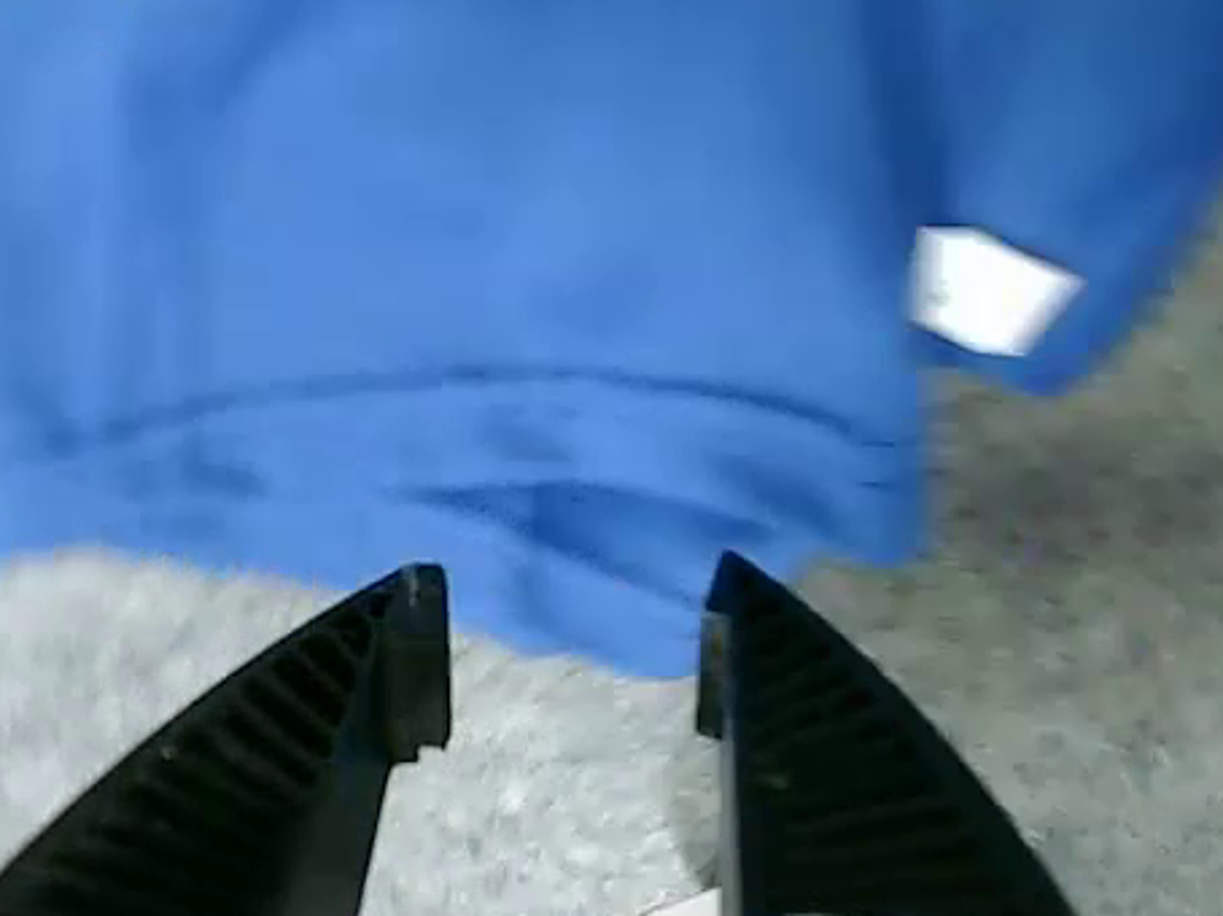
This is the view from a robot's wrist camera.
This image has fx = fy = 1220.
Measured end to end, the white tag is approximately 2.5 centimetres.
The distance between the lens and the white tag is 19.7 centimetres.
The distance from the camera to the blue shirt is 19.8 centimetres.
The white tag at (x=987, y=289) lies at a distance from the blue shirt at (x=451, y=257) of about 8.6 centimetres.
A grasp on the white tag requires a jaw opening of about 1.7 centimetres.
